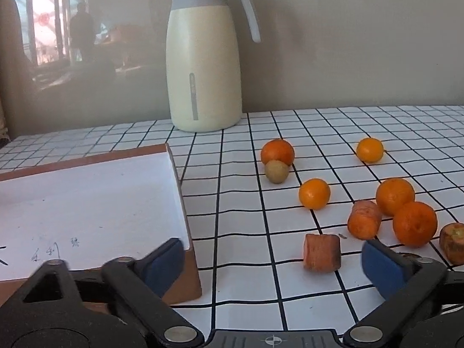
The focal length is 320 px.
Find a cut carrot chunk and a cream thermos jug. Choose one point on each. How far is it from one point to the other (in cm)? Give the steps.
Cut carrot chunk: at (321, 252), depth ≈ 22.2 cm
Cream thermos jug: at (205, 56), depth ≈ 48.5 cm
Difference in the image plane ≈ 28.1 cm
Depth difference = 48.5 − 22.2 = 26.3 cm
Distance = √(difference in the image plane² + depth difference²) = √(28.1² + 26.3²) = 38.5 cm
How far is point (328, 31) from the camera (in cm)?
61.4
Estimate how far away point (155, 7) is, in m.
0.556
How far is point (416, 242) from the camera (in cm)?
24.1
